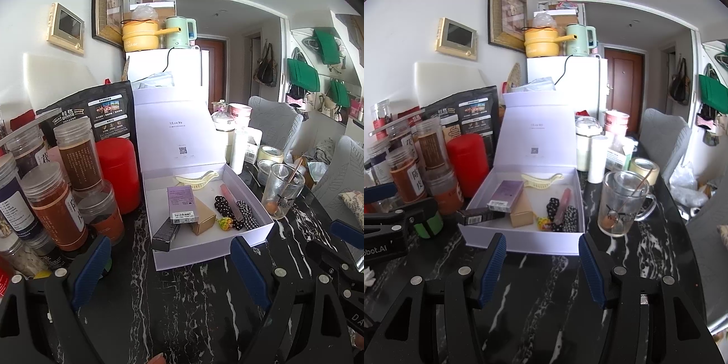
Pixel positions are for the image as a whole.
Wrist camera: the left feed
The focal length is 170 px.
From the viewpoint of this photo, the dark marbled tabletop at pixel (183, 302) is 21.9 centimetres away.
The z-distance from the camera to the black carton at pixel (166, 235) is 24.5 centimetres.
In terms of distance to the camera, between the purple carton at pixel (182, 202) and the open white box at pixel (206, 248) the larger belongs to the purple carton.
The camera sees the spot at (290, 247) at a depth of 29.4 centimetres.
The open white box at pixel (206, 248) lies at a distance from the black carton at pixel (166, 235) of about 6.9 centimetres.
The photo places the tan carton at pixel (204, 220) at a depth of 30.8 centimetres.
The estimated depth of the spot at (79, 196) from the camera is 23.7 centimetres.
